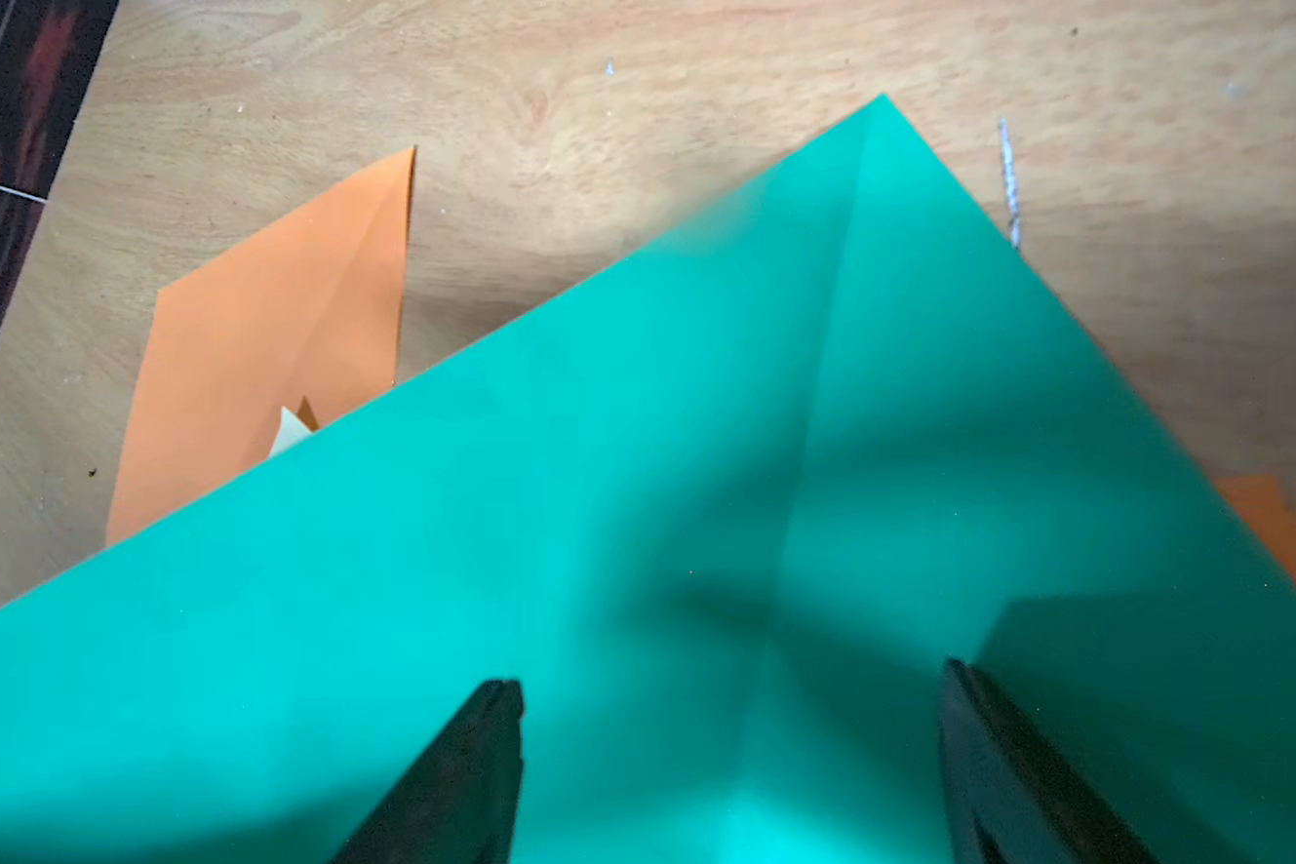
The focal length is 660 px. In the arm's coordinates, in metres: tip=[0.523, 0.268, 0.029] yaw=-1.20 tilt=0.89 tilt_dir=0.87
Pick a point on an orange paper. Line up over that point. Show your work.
Orange paper: at (270, 329)
Spot straight below the gripper: (745, 701)
Offset right in the picture ~ -0.203 m
Offset up in the picture ~ 0.091 m
Picture right, in the arm's axes = (cos(yaw), sin(yaw)) = (cos(-1.20), sin(-1.20)) = (0.362, -0.932)
Picture up, in the arm's axes = (-sin(yaw), cos(yaw)) = (0.932, 0.362)
Move = offset right * picture right + offset up * picture up = -0.203 * (0.362, -0.932) + 0.091 * (0.932, 0.362) = (0.011, 0.222) m
Goal = tip + move = (0.523, 0.268) + (0.011, 0.222) = (0.534, 0.490) m
Length of the move = sqrt(0.011**2 + 0.222**2) = 0.222 m
Lined up before moving (within 0.02 m)? 0.222 >= 0.02, so no
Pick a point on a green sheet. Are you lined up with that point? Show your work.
Green sheet: at (804, 462)
Spot straight below the gripper: (745, 701)
Offset right in the picture ~ 0.010 m
Offset up in the picture ~ 0.035 m
Picture right, in the arm's axes = (cos(yaw), sin(yaw)) = (cos(-1.20), sin(-1.20)) = (0.362, -0.932)
Picture up, in the arm's axes = (-sin(yaw), cos(yaw)) = (0.932, 0.362)
Move = offset right * picture right + offset up * picture up = 0.010 * (0.362, -0.932) + 0.035 * (0.932, 0.362) = (0.036, 0.003) m
Goal = tip + move = (0.523, 0.268) + (0.036, 0.003) = (0.559, 0.271) m
Length of the move = sqrt(0.036**2 + 0.003**2) = 0.036 m
Lined up (within 0.02 m)? 0.036 >= 0.02, so no
